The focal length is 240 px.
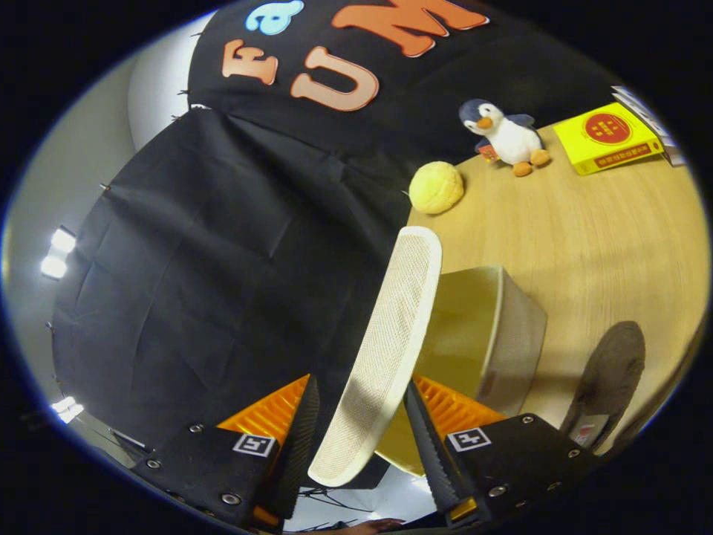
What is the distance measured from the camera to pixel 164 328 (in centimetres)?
65.4

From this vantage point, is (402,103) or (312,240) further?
(312,240)

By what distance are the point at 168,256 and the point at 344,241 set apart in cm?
74.6

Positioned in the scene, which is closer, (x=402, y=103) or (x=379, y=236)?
(x=402, y=103)

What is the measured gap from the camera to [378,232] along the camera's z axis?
1.083m

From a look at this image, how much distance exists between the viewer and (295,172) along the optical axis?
1.016 meters

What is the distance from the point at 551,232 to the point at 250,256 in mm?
928

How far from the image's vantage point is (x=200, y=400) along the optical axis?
0.638m

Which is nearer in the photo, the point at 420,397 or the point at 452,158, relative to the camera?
the point at 420,397

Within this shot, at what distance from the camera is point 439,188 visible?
558 millimetres

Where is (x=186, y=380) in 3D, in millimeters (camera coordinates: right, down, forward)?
(-630, 468, 637)

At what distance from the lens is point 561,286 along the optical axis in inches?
10.53

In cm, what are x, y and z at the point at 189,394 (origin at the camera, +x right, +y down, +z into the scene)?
(-62.9, 53.6, 62.4)

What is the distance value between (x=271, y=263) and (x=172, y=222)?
0.469 m

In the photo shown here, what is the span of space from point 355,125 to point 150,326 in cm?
116.9

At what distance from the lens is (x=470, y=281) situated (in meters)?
0.239

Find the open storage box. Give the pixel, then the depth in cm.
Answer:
(504, 327), 19.5 cm

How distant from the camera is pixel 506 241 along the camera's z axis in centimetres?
40.7
